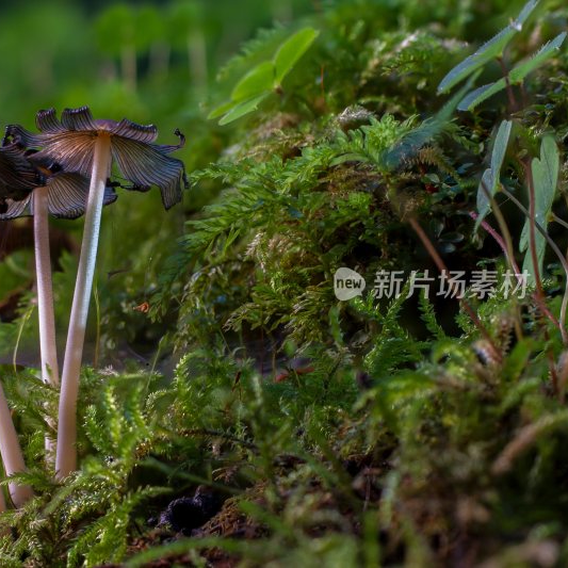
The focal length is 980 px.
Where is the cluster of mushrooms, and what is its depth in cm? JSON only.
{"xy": [14, 193], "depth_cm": 18.7}
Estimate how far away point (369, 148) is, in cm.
19.0
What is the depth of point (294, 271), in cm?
20.3
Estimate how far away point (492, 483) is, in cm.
13.7
